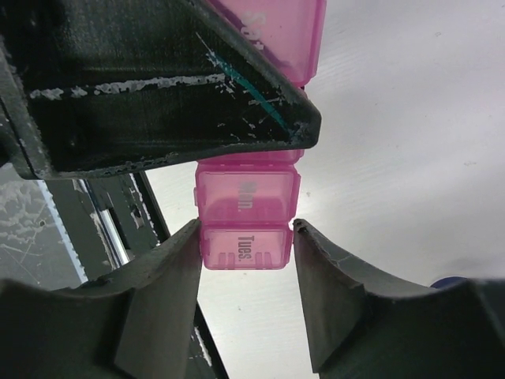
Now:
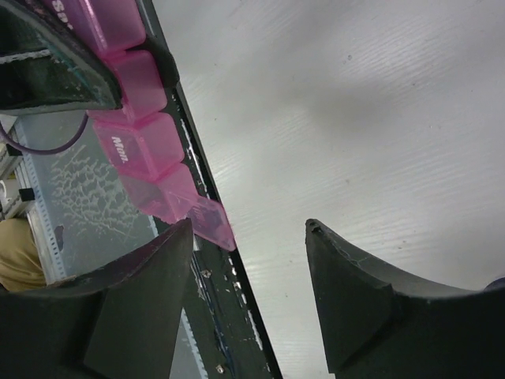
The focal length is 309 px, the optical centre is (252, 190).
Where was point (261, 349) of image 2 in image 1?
[210, 365]
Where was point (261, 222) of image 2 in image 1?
hidden
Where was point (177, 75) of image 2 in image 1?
moved
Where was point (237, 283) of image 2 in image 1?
hidden
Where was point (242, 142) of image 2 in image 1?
hidden
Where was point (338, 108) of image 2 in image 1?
hidden
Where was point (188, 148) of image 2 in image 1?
hidden
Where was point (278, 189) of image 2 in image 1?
hidden
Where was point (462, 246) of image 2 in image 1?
[410, 254]
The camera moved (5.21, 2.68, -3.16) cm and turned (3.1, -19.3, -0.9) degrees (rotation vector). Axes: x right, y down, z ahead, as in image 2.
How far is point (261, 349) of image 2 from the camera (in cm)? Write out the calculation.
In image 1: (210, 365)
Lens distortion: small
Corrected for the turn = (210, 365) rotated by (-3.1, 19.3, 0.9) degrees = (313, 390)
Parallax in x = 313 − 261 = 52 px
Pixels from centre = 313 − 252 = 61 px
Depth = (focal length × move right − pixels from centre × move ahead) ÷ parallax = (309 × 5.21 − 61 × (-3.16)) ÷ 52 = (1609.89 − (-192.76)) ÷ 52 = 1802.65 ÷ 52 = 34.7 cm
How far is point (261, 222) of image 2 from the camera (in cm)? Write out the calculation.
In image 1: hidden, so can't triangulate
Estimated depth ≈ 33.2 cm
